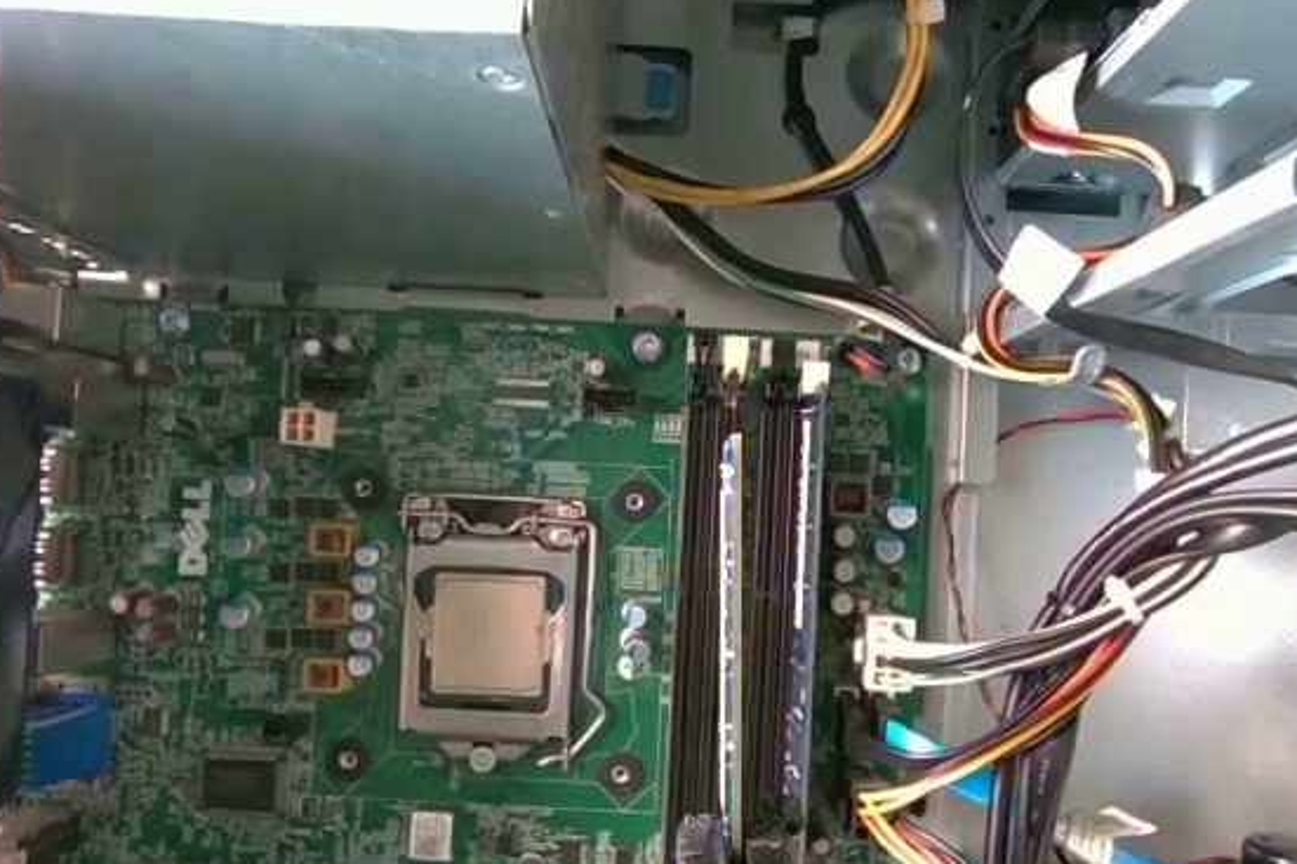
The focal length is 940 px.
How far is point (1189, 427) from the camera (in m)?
0.22
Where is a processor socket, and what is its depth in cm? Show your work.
Location: (500, 566)
Endpoints: (496, 747), (499, 497)
Size in the image = √((499 - 496)² + (747 - 497)²) = 250 px
Physical size ≈ 6.8 cm
Depth = focal length · physical size / size in the image = 940 · 6.8 / 250 = 25.6 cm
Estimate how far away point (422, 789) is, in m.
0.26
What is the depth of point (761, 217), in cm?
27.2
